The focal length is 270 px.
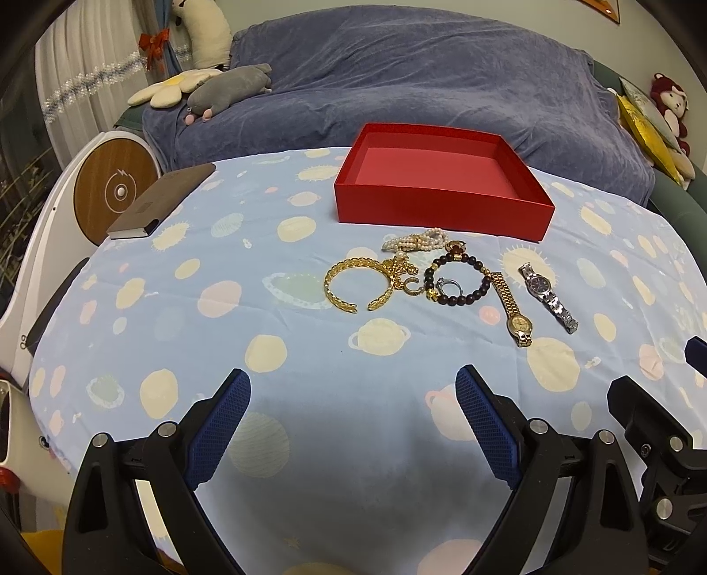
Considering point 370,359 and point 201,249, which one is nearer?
point 370,359

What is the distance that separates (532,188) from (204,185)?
51.7 cm

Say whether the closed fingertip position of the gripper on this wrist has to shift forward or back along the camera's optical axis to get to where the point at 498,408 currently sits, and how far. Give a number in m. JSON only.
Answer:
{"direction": "back", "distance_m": 0.052}

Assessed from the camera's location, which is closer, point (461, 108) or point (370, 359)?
point (370, 359)

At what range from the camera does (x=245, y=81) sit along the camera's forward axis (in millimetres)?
861

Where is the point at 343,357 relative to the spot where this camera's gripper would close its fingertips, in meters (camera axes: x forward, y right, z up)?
(0.063, -0.008, -0.008)

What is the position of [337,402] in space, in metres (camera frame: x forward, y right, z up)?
(0.173, -0.012, -0.070)

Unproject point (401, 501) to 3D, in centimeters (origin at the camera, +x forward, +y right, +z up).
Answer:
(12.8, 2.8, -12.1)

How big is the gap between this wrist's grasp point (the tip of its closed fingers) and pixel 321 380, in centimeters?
6.3

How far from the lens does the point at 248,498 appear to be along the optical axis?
130 millimetres

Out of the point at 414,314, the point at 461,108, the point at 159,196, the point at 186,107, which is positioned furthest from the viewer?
the point at 186,107

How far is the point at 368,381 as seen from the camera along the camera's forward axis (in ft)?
0.594

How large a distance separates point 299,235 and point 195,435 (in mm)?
249

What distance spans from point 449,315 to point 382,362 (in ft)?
0.224

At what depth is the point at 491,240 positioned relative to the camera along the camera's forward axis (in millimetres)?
266

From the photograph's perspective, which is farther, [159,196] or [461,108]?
[461,108]

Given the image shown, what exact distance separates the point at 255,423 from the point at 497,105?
113.2 centimetres

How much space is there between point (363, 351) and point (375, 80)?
3.893 feet

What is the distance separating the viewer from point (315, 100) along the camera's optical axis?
78.9 centimetres

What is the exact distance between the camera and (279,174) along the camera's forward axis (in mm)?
393

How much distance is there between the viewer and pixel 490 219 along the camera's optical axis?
0.256 m

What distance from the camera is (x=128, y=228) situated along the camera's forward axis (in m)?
0.326

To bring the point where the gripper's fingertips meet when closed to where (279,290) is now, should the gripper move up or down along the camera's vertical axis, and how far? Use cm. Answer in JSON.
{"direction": "up", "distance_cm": 4.1}

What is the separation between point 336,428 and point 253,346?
0.301 feet

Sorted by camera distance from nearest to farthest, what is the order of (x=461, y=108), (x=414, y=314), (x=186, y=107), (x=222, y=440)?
(x=222, y=440) < (x=414, y=314) < (x=461, y=108) < (x=186, y=107)

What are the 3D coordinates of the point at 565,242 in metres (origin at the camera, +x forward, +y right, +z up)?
(0.261, 0.260, 0.068)

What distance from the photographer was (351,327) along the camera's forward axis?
0.210 metres
